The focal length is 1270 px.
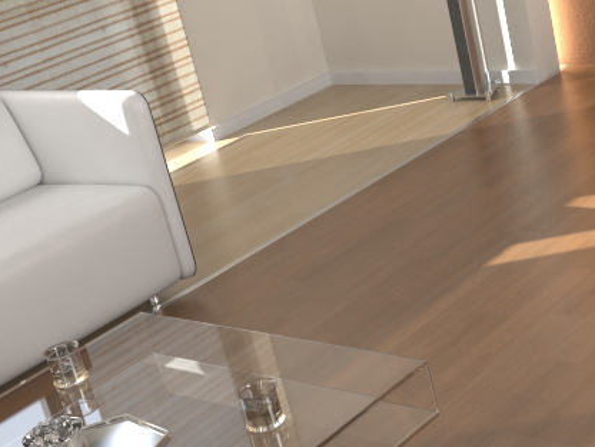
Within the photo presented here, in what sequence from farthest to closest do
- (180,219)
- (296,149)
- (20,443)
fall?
(296,149) → (180,219) → (20,443)

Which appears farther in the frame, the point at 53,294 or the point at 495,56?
the point at 495,56

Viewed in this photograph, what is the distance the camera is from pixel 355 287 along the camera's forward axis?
148 inches

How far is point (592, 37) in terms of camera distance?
17.7 ft

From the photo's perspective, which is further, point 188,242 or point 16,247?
point 188,242

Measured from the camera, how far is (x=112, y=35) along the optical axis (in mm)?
5296

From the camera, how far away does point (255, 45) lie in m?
5.88

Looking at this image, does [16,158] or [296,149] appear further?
[296,149]

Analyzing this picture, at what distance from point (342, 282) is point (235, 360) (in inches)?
43.3

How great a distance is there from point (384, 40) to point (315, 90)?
0.45 m

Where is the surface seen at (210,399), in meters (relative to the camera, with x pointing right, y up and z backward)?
(-0.17, -0.36, -2.61)

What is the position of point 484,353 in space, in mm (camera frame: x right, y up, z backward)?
(467, -325, -3152)

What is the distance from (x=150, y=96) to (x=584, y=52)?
187 centimetres

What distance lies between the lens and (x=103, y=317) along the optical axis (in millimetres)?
3764

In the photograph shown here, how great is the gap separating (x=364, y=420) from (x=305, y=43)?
154 inches

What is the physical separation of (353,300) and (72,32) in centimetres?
206

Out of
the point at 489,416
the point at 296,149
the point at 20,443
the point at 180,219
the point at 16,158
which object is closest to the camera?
the point at 20,443

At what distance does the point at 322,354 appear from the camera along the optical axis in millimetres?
2669

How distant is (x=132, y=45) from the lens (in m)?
5.37

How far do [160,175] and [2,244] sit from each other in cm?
51

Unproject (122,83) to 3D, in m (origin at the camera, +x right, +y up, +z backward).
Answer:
(-0.71, 0.57, -5.34)

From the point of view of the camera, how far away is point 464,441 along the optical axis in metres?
2.78

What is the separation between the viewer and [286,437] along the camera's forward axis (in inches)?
93.3
